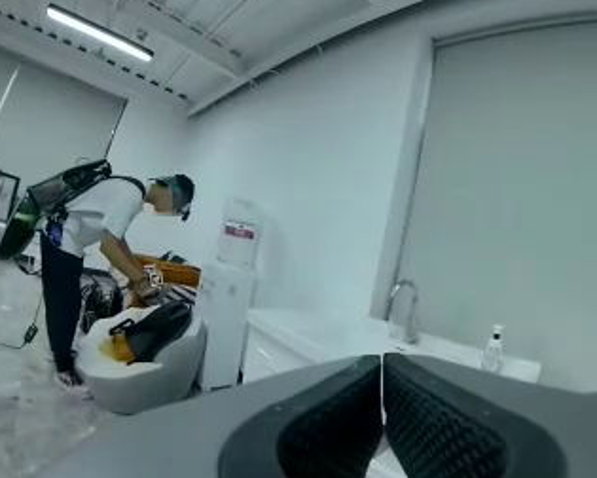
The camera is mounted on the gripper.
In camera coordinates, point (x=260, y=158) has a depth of 2448 mm.
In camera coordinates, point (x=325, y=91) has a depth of 1977 mm.
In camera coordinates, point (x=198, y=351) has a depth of 1745 mm.
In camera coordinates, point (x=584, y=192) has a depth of 754 mm.
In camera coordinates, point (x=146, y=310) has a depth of 1841 mm.
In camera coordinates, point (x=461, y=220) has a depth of 1172 mm.
